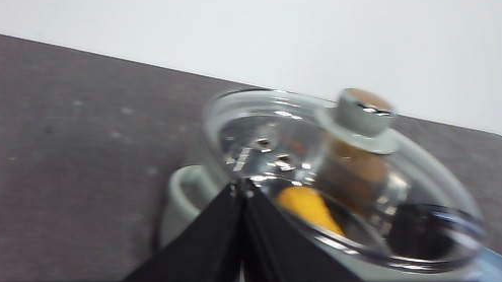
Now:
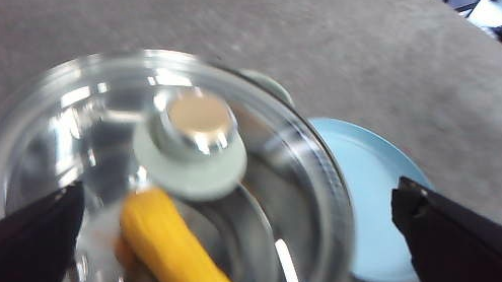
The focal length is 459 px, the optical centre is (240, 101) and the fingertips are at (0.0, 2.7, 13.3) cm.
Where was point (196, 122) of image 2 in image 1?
[366, 99]
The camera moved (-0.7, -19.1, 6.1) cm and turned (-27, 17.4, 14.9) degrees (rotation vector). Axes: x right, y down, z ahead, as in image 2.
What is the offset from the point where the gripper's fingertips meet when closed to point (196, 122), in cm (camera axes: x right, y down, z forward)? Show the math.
In image 1: (366, 99)
Lens distortion: small
Without the rotation = (366, 99) rotated by (27, -17.4, -14.9) degrees = (194, -148)
Shift in y = -148 - 122 = -270 px
Pixels from centre = -148 - 101 = -249 px
Depth = (focal length × move down - pixels from centre × move ahead) / shift = (459 × (-19.1) - (-249) × 6.1) / (-270) = (-8766.9 - (-1518.9)) / (-270) = -7248 / (-270) = 26.8 cm
Right of the camera = (x - centre x) × depth / focal length = (196 - 240) × 26.8 / 459 = -2.6 cm
Down from the camera = (y - centre y) × depth / focal length = (122 - 101) × 26.8 / 459 = 1.2 cm
From the fingertips = (right, down, depth) - fingertips = (-2.6, 1.2, 26.8) - (0.0, 2.7, 13.3) = (-2.6, -1.5, 13.5) cm
Between the fingers? no
